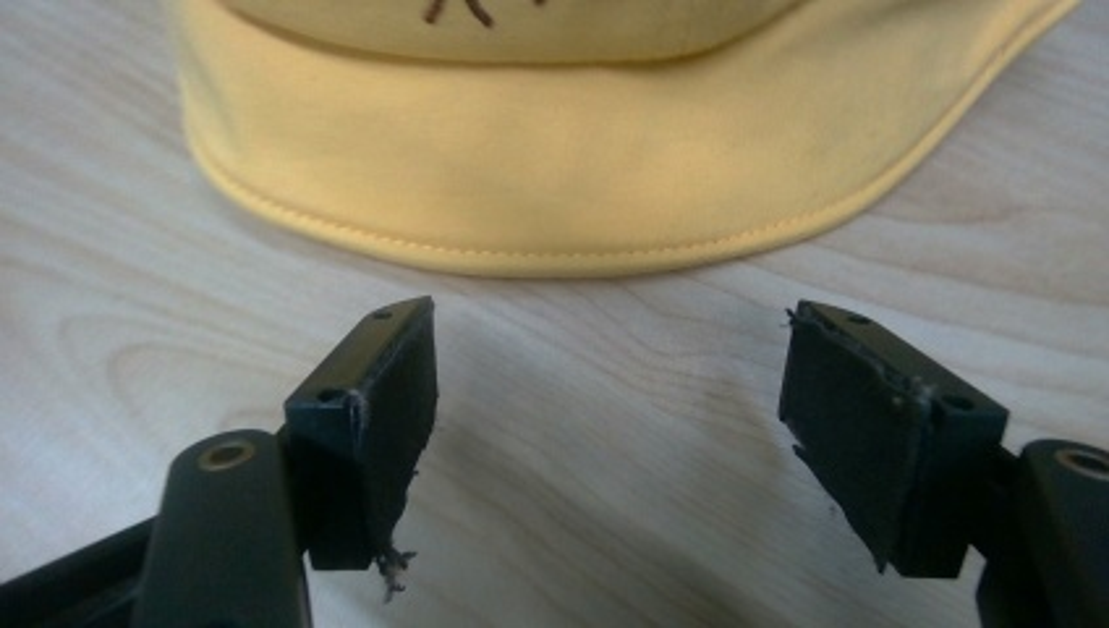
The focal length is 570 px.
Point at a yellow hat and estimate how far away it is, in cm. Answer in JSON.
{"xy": [511, 137], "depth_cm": 11.5}
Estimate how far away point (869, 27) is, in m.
0.120
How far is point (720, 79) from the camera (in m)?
0.116
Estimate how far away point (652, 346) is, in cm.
11.8
